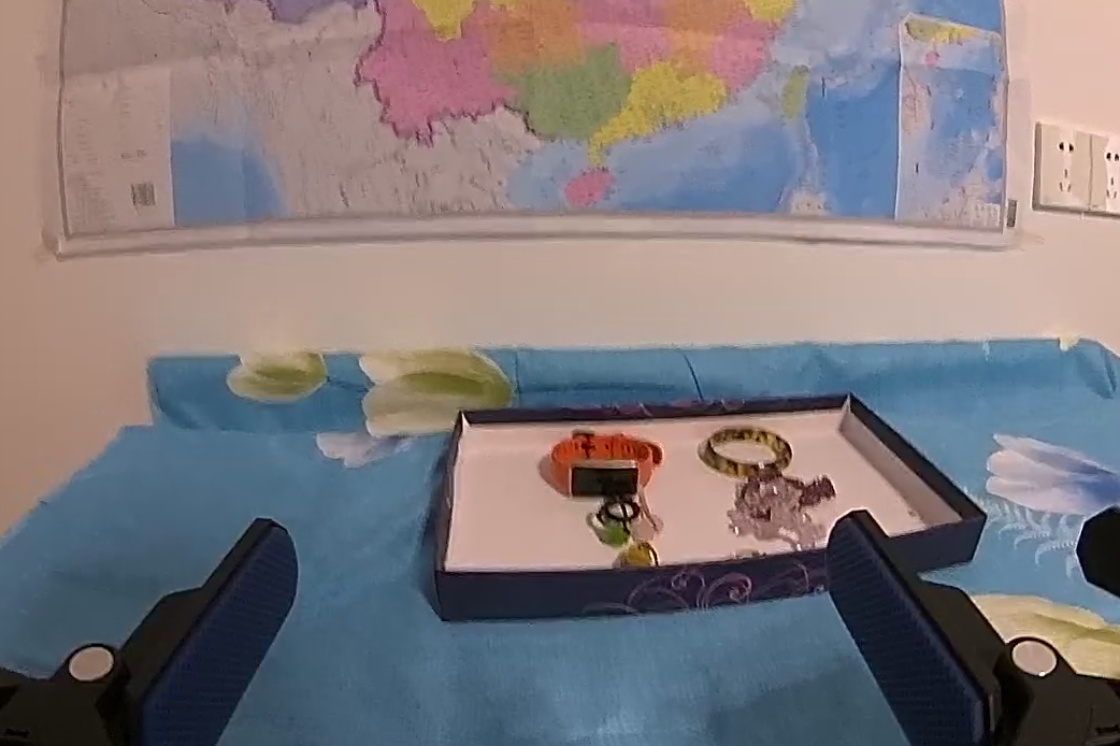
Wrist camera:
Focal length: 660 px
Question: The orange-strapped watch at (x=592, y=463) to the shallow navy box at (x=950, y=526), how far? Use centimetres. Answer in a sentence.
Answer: The orange-strapped watch at (x=592, y=463) and the shallow navy box at (x=950, y=526) sit about 21.2 cm from each other.

